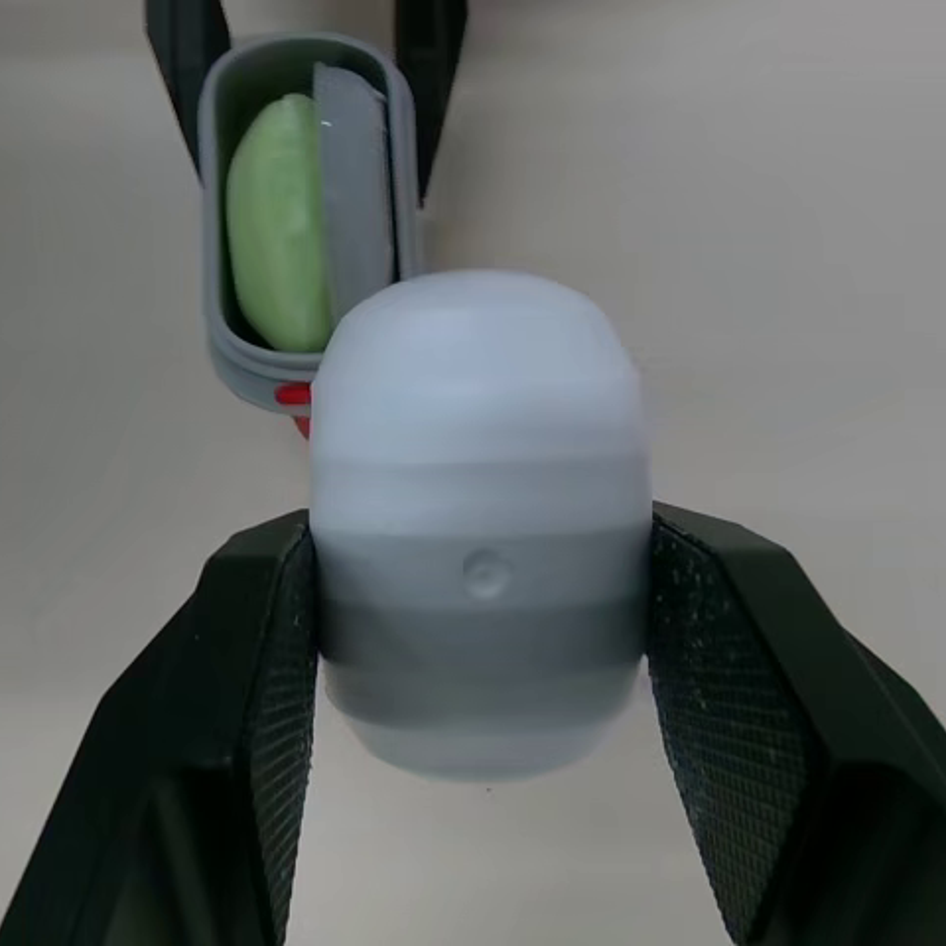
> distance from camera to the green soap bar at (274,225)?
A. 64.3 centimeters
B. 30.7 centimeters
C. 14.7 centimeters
C.
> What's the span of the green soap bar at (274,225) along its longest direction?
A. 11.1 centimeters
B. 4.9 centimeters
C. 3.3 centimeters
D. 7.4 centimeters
B.
